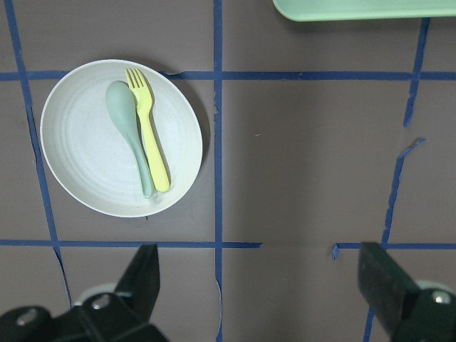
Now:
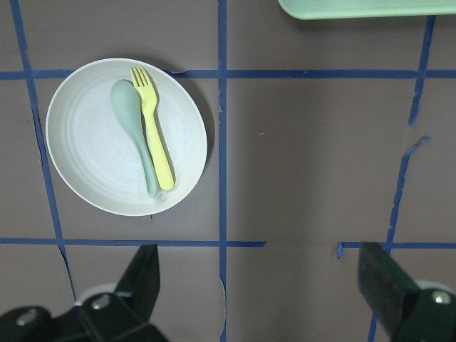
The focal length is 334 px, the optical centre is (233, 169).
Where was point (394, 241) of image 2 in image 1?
[389, 242]
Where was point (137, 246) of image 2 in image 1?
[133, 247]
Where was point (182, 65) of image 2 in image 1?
[177, 66]
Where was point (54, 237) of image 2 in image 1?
[49, 239]
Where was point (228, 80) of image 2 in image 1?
[223, 81]
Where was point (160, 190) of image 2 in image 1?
[156, 191]
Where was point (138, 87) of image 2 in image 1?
[133, 88]
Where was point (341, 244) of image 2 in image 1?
[337, 244]
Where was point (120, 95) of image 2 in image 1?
[115, 96]
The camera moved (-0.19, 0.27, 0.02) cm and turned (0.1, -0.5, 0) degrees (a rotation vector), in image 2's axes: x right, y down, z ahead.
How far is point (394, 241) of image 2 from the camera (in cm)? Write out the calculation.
In image 1: (389, 242)
Lens distortion: small
Without the rotation = (389, 242) rotated by (-0.1, 0.5, 0) degrees = (393, 243)
Parallax in y = 243 - 241 = 2 px, too small to triangulate
Estimated depth ≈ 47.9 cm
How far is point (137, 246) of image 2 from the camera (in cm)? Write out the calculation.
In image 1: (133, 247)
Lens distortion: small
Without the rotation = (133, 247) rotated by (-0.1, 0.5, 0) degrees = (136, 247)
Parallax in x = 136 - 137 = -1 px, too small to triangulate
Estimated depth ≈ 49.1 cm
